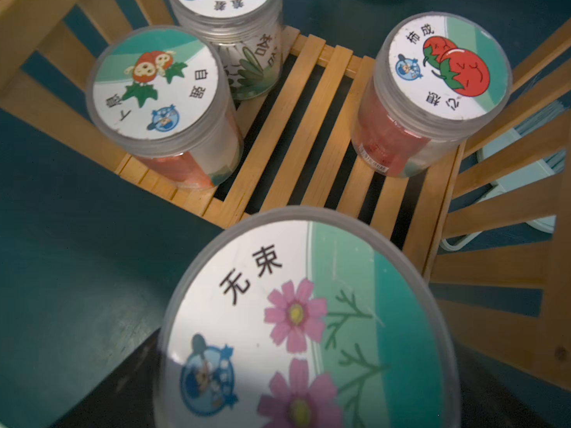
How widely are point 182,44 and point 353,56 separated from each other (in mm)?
187

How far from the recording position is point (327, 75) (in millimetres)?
265

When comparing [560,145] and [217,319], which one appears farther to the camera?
[560,145]

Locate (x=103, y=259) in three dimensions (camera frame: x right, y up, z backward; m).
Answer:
(-0.164, -0.038, -0.240)

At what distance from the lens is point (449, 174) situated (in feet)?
0.789

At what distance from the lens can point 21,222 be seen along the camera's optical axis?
247 millimetres

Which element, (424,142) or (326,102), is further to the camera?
(326,102)

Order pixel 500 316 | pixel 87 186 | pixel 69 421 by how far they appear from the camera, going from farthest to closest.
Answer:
1. pixel 87 186
2. pixel 500 316
3. pixel 69 421

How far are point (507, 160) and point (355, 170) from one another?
0.110 meters

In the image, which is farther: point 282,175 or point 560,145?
point 282,175

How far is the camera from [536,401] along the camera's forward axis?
0.722 ft

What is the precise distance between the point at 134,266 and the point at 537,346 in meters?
0.272

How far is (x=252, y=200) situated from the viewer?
0.813 ft

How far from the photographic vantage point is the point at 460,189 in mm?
224

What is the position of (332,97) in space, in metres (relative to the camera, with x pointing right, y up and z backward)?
(0.048, 0.112, -0.260)

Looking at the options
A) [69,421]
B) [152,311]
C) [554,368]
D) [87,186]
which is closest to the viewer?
[69,421]

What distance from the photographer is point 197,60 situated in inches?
6.38

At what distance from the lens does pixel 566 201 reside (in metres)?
0.116

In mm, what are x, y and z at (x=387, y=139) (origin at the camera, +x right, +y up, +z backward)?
(76, 53, -192)

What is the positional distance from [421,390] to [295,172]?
0.632 feet

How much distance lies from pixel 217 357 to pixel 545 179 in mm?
179

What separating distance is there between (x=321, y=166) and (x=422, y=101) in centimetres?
10.6

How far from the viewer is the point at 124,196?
25.3 cm
